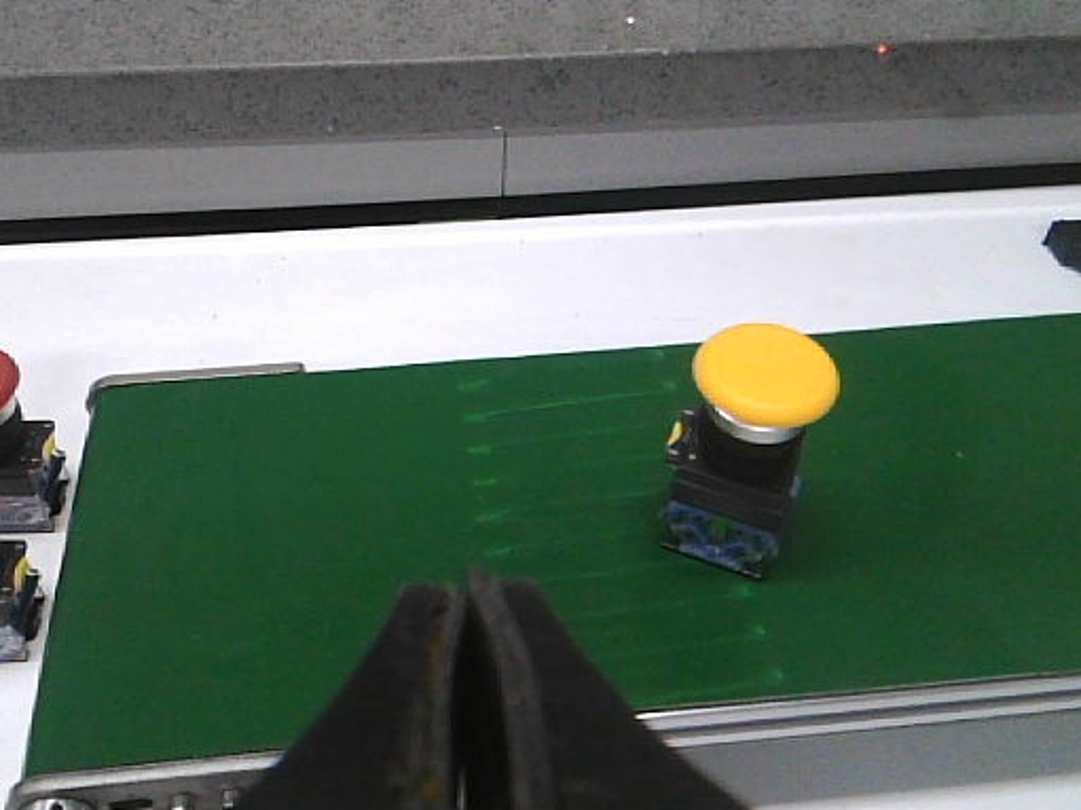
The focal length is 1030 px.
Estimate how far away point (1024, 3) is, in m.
0.526
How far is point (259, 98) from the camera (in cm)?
50.1
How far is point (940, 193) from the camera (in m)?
0.580
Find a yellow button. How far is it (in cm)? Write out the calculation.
Location: (760, 373)
Edge pixels: (694, 375), (836, 375)
Apparent span = 836 - 694 = 142 px
Real span ≈ 3.8 cm
Distance from the camera = focal length · real span / apparent span = 1030 · 3.8 / 142 = 27.6 cm
